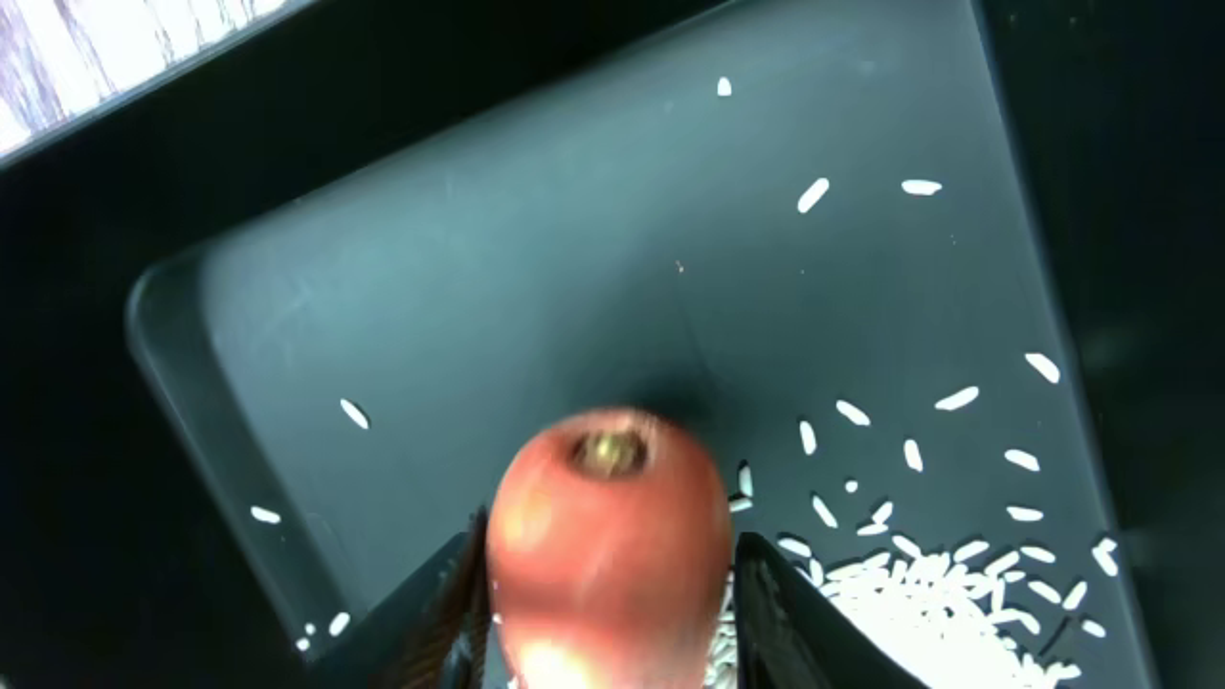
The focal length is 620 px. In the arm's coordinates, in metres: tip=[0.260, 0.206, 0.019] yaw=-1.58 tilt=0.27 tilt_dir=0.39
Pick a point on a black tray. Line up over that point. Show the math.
Black tray: at (571, 261)
Where the gripper would land: (607, 566)
Gap right in the picture ≈ -0.010 m
Gap up in the picture ≈ 0.045 m
Picture right, in the arm's axes = (cos(yaw), sin(yaw)) = (cos(-1.58), sin(-1.58)) = (-0.009, -1.000)
Picture up, in the arm's axes = (-sin(yaw), cos(yaw)) = (1.000, -0.009)
Move = gap right × picture right + gap up × picture up = -0.010 × (-0.009, -1.000) + 0.045 × (1.000, -0.009) = (0.045, 0.010) m
Goal = tip + move = (0.260, 0.206) + (0.045, 0.010) = (0.305, 0.216) m
Distance to move = √(0.045² + 0.010²) = 0.046 m
Lined up before moving (within 0.02 m)? 0.046 ≥ 0.02, so no
